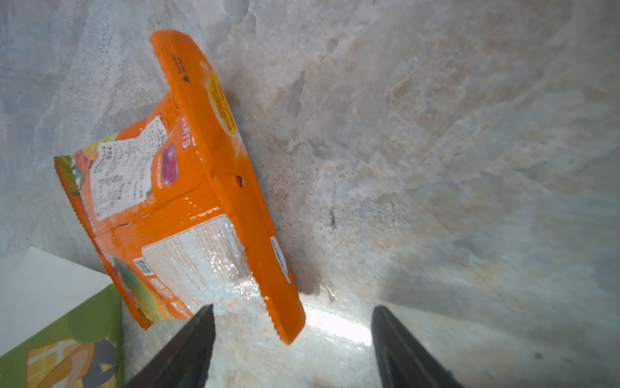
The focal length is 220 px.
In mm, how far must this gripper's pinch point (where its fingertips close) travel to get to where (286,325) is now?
8

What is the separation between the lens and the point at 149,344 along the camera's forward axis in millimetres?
202

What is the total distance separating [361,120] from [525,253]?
0.249 ft

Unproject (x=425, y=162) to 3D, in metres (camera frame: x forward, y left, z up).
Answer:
(0.087, -0.053, 0.012)

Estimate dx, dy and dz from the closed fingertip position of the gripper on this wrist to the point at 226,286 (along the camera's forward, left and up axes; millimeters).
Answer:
(17, 33, 6)

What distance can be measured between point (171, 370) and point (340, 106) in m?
0.106

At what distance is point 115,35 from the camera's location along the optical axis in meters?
0.149

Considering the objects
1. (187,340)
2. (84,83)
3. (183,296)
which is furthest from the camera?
(84,83)

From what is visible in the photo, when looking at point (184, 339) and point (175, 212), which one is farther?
point (175, 212)

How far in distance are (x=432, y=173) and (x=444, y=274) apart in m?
0.040

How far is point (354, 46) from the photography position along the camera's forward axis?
0.090 m

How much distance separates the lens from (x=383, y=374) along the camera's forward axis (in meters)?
0.083

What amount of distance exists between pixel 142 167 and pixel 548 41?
0.563ft

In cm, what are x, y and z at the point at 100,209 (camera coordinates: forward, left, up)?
(12.9, 11.4, -0.9)

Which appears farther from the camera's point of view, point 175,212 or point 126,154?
point 126,154

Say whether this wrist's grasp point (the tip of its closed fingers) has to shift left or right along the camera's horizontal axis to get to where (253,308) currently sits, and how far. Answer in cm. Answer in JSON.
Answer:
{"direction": "left", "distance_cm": 2.0}

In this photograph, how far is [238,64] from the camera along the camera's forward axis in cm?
11.4

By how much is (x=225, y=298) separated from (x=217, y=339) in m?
0.068

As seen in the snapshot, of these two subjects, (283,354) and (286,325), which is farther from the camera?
(283,354)

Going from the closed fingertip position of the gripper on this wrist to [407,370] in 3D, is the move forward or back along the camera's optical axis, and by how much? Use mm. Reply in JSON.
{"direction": "back", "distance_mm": 29}

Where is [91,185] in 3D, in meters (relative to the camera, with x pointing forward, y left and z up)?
(0.135, 0.125, 0.005)

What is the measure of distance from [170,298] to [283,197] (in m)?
0.092

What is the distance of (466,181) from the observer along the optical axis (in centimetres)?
8.3

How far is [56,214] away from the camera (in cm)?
23.9

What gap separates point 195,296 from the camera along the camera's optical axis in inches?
4.89

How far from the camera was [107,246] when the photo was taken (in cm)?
13.9

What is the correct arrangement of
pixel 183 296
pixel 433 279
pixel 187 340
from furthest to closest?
pixel 183 296
pixel 433 279
pixel 187 340
